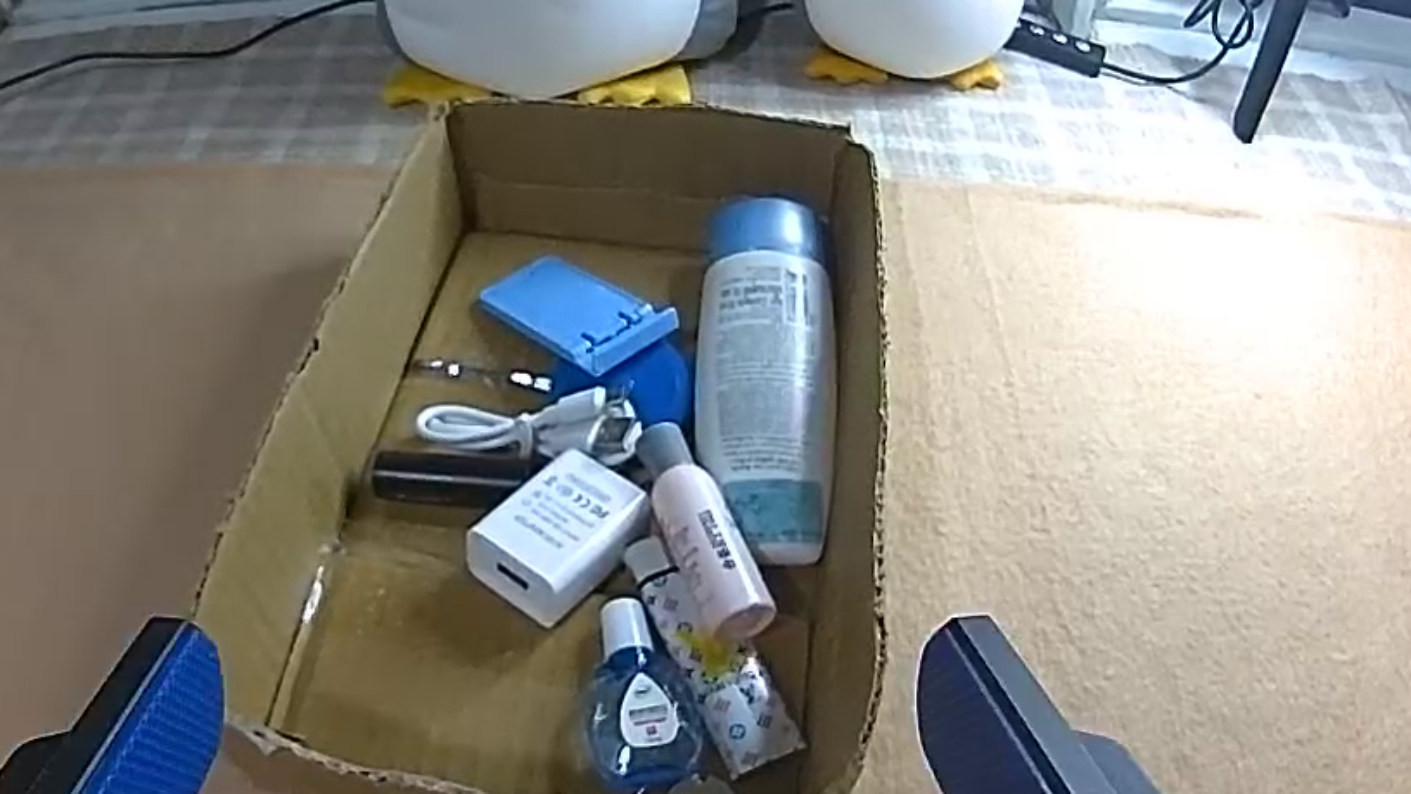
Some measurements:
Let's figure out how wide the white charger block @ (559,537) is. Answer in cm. The white charger block @ (559,537): about 5 cm.
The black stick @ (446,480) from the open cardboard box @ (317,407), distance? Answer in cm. Best guess: 5 cm.
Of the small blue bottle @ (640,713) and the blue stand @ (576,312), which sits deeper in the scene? The blue stand is the more distant one.
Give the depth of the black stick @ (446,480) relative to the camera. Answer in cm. 34 cm from the camera.
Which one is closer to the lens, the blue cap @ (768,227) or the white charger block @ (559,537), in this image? It's the white charger block.
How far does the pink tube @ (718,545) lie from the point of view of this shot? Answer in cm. The depth is 29 cm.
